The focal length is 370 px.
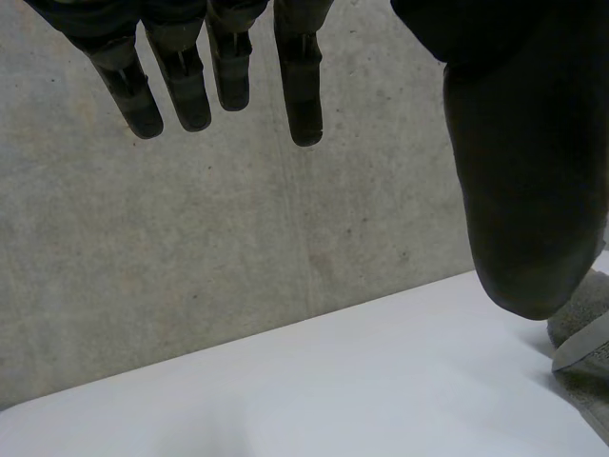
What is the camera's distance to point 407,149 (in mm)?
745

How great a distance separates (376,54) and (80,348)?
2.426 feet

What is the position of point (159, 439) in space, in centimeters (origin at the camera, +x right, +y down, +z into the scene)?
(-18.8, 26.7, 47.6)

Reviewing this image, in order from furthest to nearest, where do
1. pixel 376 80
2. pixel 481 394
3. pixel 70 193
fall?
pixel 376 80 → pixel 70 193 → pixel 481 394

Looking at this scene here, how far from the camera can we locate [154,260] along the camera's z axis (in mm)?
636

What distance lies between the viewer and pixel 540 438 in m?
0.376

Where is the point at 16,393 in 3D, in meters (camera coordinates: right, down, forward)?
(-0.470, 0.264, 0.603)

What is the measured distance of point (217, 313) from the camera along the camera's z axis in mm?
681

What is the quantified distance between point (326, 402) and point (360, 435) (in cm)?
7.4

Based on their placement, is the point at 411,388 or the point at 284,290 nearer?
the point at 411,388

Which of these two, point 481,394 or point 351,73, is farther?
point 351,73

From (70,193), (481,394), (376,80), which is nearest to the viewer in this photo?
(481,394)

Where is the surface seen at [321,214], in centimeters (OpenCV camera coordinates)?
(3.0, -3.2, 71.2)

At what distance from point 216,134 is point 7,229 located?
0.353 metres

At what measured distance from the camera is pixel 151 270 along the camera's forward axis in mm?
637

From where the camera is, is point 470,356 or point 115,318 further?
point 115,318

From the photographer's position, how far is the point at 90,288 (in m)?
0.613

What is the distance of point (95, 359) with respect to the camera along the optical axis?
63.1 centimetres

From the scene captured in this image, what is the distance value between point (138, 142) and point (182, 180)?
0.090m

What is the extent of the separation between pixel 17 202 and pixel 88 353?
269mm

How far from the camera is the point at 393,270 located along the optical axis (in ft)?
2.548

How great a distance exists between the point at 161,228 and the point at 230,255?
127 millimetres

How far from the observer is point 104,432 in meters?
0.505
